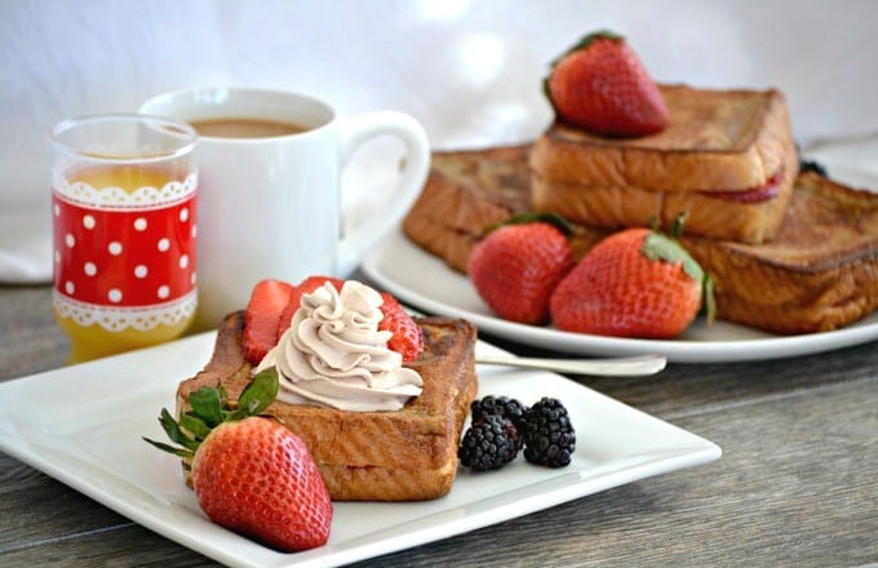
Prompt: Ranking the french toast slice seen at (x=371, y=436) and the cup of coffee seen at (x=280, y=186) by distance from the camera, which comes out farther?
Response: The cup of coffee

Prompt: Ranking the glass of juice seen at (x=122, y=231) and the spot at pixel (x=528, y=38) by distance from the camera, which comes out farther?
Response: The spot at pixel (x=528, y=38)

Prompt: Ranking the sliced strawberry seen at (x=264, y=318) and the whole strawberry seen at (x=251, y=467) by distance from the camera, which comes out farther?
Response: The sliced strawberry

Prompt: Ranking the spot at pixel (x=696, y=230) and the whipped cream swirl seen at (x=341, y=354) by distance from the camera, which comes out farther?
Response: The spot at pixel (x=696, y=230)

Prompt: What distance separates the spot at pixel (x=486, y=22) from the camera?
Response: 1055 mm

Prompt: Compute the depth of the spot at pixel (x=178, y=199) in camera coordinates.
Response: 784 mm

